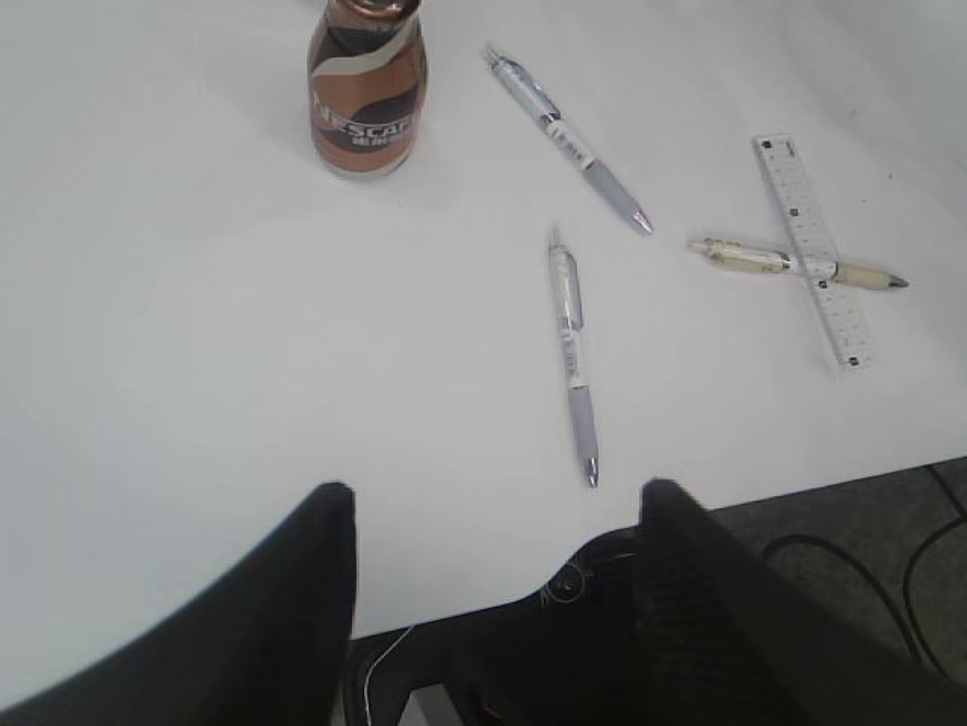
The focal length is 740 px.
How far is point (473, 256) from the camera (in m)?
0.425
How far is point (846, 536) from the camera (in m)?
1.433
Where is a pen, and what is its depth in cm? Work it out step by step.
Location: (519, 82)
Opposite edges: (487, 47), (649, 232)
Apparent size = √((649 − 487)² + (232 − 47)²) = 246 px
Actual size ≈ 15.0 cm
Depth = focal length × actual size ÷ apparent size = 740 × 15.0 ÷ 246 = 45.1 cm
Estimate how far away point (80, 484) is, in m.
0.356
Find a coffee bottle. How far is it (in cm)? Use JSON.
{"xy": [367, 53], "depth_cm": 31.5}
